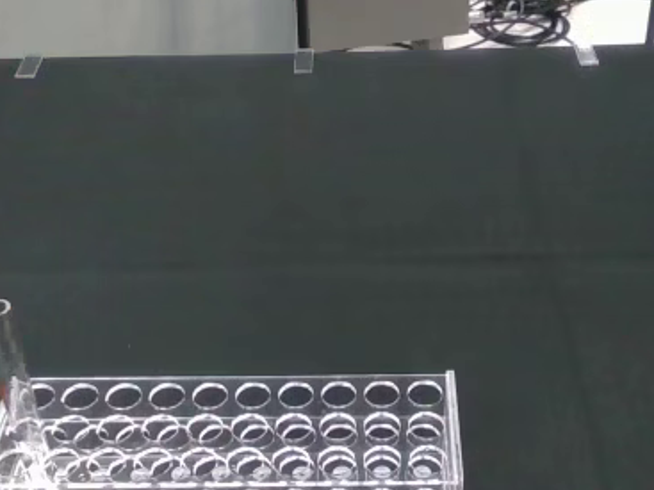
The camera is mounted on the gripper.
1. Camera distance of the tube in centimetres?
Roughly 55cm.
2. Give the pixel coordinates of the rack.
(x=223, y=469)
